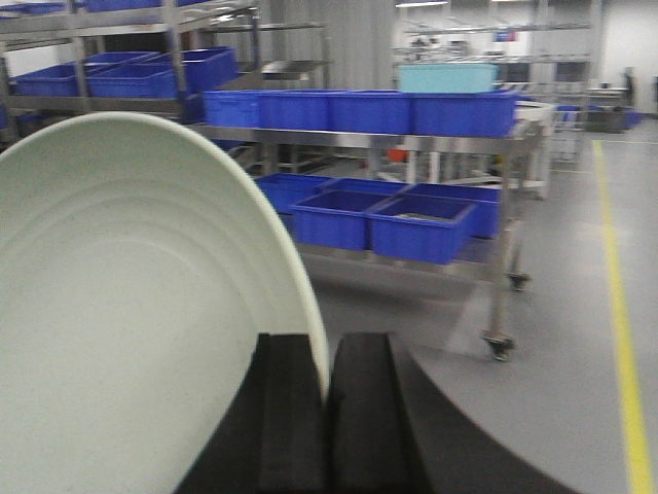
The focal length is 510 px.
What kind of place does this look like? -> A warehouse or industrial workspace
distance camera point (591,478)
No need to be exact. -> 1443 mm
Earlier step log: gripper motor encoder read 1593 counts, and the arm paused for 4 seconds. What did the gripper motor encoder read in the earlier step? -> The gripper motor encoder read 1593 counts.
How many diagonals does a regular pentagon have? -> A regular pentagon has five diagonals.
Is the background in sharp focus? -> No, the background looks somewhat soft and blurry.
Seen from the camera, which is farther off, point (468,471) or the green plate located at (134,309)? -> The green plate located at (134,309)
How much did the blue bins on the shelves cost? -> Can't tell from the photo
